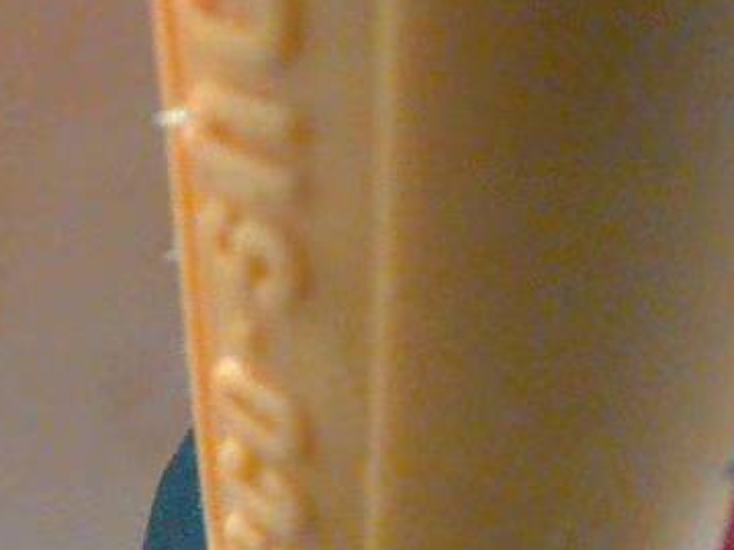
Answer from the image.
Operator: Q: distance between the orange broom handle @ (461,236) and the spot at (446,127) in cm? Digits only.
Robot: 0.7
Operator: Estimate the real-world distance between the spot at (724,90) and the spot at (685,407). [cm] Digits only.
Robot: 2.1
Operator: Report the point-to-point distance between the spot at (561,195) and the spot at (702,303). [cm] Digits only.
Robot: 1.3
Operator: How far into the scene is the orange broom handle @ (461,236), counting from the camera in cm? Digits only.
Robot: 5.0
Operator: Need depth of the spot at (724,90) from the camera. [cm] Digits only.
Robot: 4.6
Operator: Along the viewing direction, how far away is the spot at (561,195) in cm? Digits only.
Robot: 4.8
